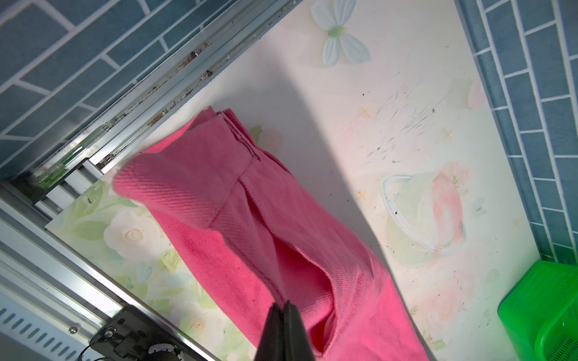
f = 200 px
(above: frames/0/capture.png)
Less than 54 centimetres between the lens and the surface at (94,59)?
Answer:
yes
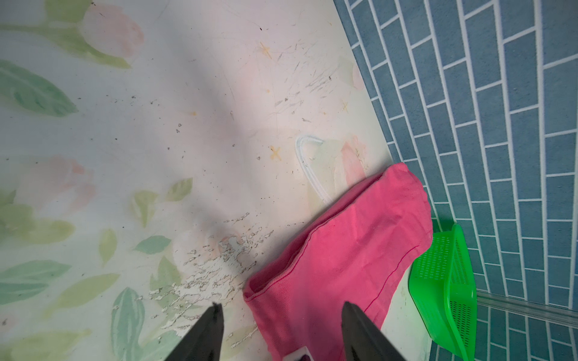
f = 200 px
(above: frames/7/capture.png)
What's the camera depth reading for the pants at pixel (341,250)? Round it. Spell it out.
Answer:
thirty-five centimetres
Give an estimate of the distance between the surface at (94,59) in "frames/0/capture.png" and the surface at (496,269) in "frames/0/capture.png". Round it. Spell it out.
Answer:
eighty-nine centimetres
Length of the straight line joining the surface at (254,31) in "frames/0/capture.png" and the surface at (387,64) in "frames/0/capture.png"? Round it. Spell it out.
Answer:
twenty-four centimetres
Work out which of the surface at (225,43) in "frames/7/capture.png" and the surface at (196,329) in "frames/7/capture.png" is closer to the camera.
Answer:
the surface at (196,329) in "frames/7/capture.png"
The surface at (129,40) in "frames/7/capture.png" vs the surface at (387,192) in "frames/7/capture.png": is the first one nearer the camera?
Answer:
yes
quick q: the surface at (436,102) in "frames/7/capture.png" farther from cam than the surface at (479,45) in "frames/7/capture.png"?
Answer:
yes
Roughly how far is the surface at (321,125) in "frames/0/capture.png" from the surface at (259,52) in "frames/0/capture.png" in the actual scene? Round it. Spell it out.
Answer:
fourteen centimetres
